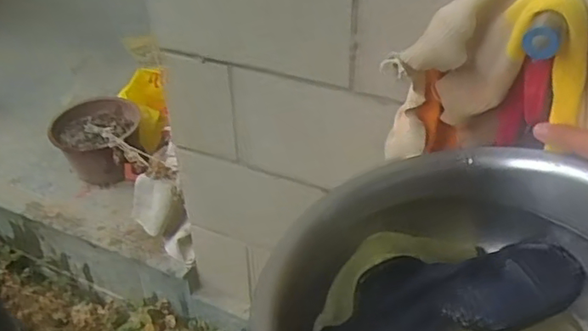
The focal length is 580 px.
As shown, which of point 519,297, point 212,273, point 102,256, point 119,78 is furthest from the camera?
point 119,78

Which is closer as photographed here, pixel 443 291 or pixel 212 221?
pixel 443 291

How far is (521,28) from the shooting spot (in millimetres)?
495

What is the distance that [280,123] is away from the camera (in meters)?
0.906

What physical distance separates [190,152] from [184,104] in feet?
0.345

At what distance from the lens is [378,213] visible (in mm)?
562

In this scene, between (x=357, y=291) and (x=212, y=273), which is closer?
(x=357, y=291)

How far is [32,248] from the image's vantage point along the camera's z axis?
1515 millimetres

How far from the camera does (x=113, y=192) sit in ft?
4.577

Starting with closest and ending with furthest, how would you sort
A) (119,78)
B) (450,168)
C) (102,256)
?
(450,168) < (102,256) < (119,78)

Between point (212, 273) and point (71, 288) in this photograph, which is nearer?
point (212, 273)

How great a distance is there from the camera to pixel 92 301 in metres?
1.454

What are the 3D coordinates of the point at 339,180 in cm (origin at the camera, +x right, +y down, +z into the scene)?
(7.5, 2.4, 94.5)

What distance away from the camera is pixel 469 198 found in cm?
55.3

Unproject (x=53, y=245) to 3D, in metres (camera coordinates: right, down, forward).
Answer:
(-0.604, 0.201, 1.442)

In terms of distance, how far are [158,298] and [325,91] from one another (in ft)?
2.469

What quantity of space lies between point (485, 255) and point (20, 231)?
50.56 inches

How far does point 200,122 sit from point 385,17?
39.8cm

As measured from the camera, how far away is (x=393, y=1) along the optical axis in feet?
2.349

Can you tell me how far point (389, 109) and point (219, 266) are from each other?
1.917 ft

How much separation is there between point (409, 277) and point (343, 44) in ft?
1.264

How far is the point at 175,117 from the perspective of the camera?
1.012m

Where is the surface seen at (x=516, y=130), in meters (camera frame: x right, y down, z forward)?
(0.224, -0.036, 0.579)
